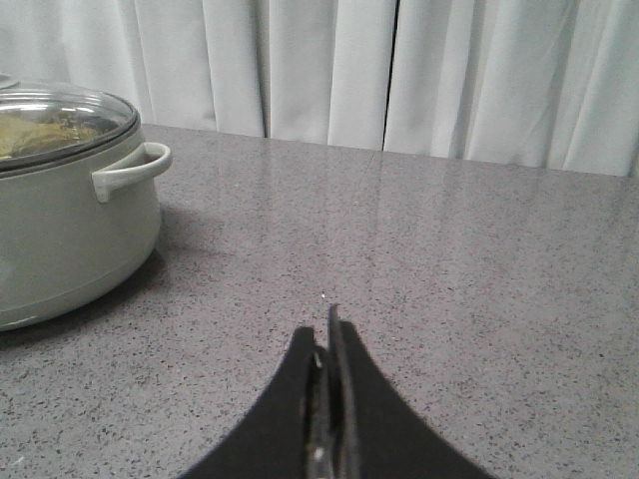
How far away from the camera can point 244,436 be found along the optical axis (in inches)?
2.81

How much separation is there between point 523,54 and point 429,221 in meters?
0.29

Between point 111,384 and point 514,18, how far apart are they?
0.65m

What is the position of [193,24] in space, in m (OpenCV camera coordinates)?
(-0.193, -0.319, 0.776)

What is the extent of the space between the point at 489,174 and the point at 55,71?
758mm

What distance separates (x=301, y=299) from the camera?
1.422 feet

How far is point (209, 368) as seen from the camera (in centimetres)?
35.9

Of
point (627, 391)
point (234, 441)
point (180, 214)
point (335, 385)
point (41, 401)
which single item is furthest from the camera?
point (180, 214)

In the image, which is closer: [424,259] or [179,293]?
[179,293]

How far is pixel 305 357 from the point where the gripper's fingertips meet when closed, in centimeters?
2.3

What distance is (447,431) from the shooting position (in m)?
0.32

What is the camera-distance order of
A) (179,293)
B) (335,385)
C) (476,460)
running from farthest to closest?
(179,293) → (476,460) → (335,385)

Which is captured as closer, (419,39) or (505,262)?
(505,262)

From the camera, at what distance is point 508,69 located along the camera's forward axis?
0.69 meters

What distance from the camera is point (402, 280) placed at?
465 mm

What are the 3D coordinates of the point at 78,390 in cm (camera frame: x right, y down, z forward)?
(-16.2, 11.1, 33.7)

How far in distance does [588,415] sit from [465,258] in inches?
7.79

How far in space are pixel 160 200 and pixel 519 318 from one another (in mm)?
423

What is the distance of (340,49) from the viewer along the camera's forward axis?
0.74 meters

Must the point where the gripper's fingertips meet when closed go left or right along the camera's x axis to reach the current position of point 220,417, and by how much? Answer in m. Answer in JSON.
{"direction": "left", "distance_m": 0.065}

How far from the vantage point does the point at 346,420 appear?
0.08m

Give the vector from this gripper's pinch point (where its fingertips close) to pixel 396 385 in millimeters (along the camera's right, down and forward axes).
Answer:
(54, 80, 233)

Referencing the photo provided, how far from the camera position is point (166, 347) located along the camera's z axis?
14.81 inches

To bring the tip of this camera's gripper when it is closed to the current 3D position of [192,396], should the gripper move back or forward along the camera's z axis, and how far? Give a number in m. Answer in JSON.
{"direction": "forward", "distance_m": 0.219}

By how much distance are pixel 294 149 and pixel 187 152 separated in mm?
165

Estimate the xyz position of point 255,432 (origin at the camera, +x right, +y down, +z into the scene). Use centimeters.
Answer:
(-0.9, 3.0, 7.2)

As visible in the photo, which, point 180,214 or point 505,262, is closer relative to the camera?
point 505,262
